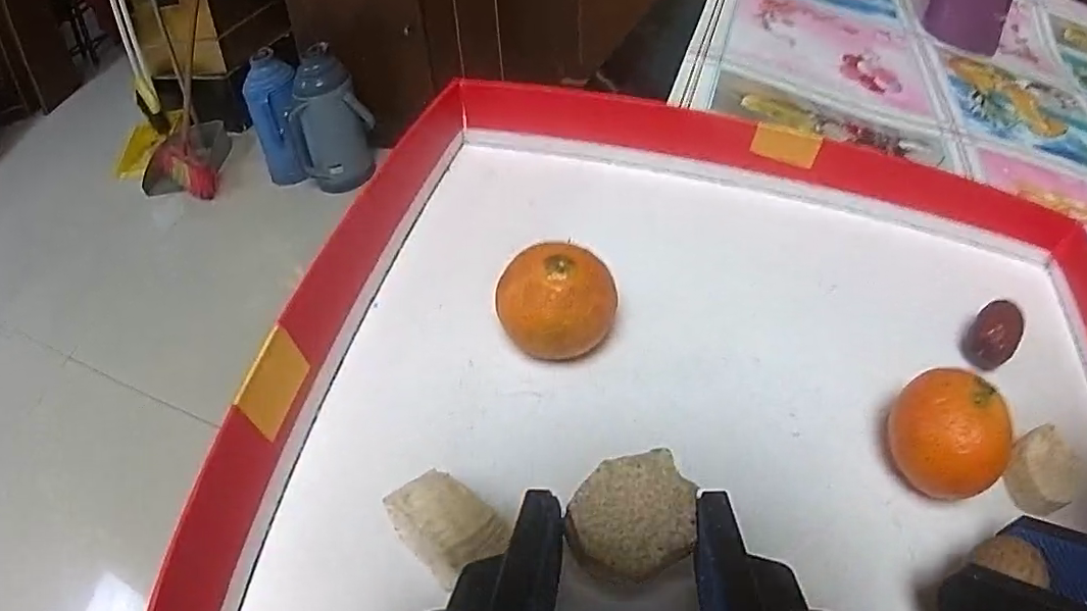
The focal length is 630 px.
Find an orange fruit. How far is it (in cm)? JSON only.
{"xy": [556, 289], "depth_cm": 15.8}
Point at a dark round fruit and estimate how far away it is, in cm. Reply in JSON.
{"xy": [998, 325], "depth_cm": 18.1}
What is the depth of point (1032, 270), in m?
0.23
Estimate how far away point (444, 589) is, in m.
0.13
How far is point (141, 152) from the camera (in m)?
1.59
